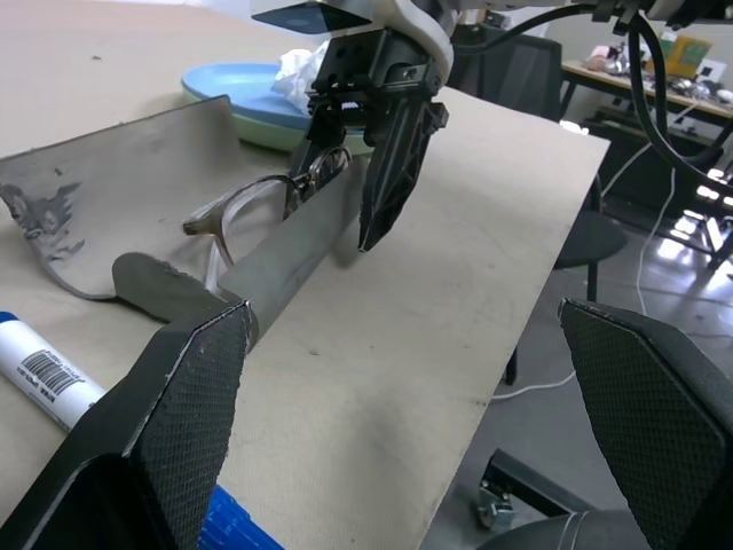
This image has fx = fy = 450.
Input: Can you tell if the crumpled white tissue at <296, 75> is closer to the camera than the green plate at <275, 132>? (Y/N)
Output: N.
Input: Is point <360, 105> less than 0.4 m out from the lens? (Y/N)
Output: Y.
Input: The green plate at <275, 132> from the crumpled white tissue at <296, 75>, distance in m?
Output: 0.091
Input: How far do you reckon point <407, 393> is from point <360, 105> in m?
Output: 0.150
Input: What's the length of the vector from point <58, 160> to point <620, 423> in m?
Output: 0.211
